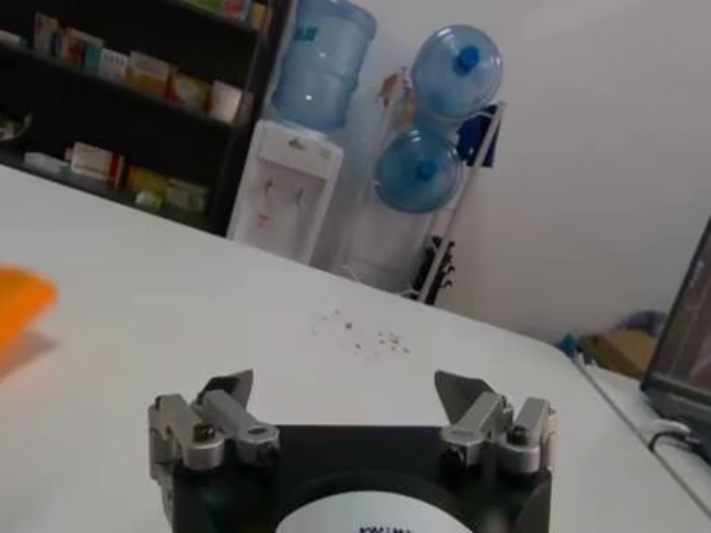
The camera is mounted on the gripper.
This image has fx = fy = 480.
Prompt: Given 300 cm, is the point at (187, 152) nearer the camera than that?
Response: yes

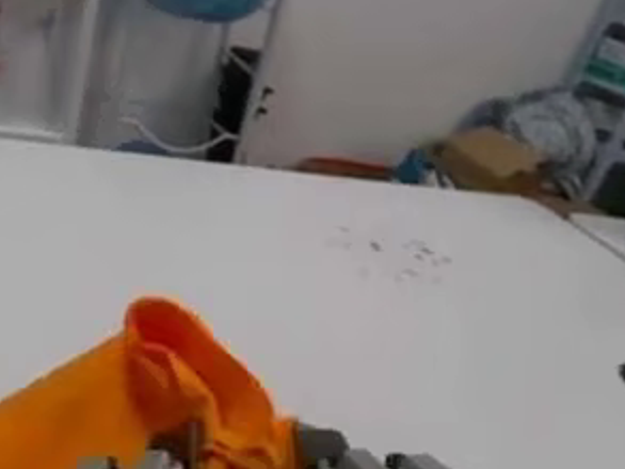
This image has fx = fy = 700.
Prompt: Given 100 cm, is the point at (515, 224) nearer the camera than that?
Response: yes

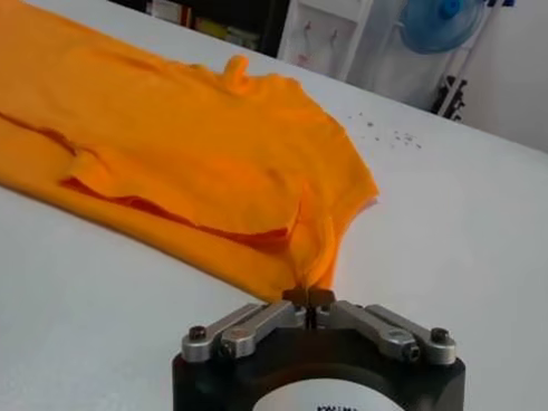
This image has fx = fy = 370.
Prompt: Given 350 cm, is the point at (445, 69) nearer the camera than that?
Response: yes

